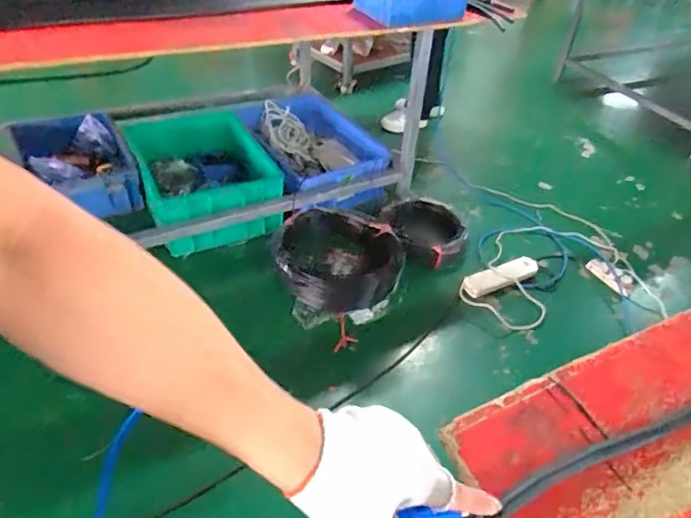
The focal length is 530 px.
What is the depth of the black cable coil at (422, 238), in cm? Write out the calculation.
Opposite edges: (379, 221), (462, 221)
Real span ≈ 30.1 cm
Span in the image = 462 - 379 = 83 px
Depth = focal length × real span / span in the image = 530 × 30.1 / 83 = 192.2 cm
